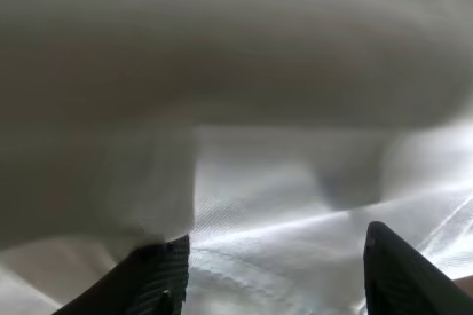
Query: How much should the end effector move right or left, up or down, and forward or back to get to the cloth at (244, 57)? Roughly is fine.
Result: left by 0 cm, up by 4 cm and forward by 1 cm
